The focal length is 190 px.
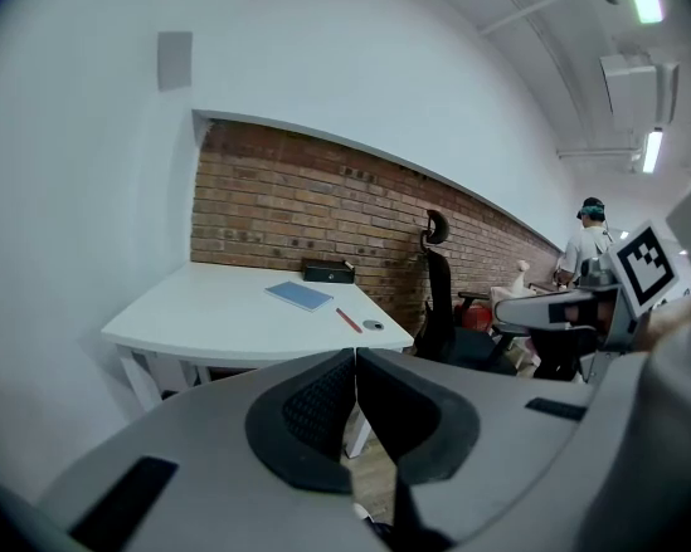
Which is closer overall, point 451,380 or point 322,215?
point 451,380

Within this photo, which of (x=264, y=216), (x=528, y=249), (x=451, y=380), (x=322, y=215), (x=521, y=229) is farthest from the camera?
(x=528, y=249)

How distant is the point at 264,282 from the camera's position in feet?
2.477

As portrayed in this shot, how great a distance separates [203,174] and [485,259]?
2156 millimetres

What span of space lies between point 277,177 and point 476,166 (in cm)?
127.7

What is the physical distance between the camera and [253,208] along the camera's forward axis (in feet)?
2.673

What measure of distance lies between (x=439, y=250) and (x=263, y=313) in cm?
121.7

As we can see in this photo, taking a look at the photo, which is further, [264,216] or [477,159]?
[477,159]

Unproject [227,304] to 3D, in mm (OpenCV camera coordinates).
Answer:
(-353, 92, 525)

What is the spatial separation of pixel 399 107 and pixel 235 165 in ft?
2.832

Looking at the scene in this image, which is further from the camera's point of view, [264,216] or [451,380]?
[264,216]

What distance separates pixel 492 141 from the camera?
101.8 centimetres

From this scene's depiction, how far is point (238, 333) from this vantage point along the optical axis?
1.385 ft

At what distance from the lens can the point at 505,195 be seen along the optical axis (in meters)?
1.220

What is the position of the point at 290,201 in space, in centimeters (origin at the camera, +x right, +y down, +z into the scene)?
(-27.1, -35.6, 86.2)

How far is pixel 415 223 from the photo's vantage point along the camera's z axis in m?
1.143

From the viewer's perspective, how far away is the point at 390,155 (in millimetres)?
823

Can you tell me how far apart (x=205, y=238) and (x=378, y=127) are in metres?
0.976

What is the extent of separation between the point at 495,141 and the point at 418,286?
51.75 inches

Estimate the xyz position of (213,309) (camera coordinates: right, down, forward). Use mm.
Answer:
(-373, 103, 483)

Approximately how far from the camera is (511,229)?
160.5cm

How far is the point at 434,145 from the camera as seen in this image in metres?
0.868

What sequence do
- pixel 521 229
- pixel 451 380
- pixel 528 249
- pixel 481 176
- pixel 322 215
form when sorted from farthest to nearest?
pixel 528 249 → pixel 521 229 → pixel 481 176 → pixel 322 215 → pixel 451 380
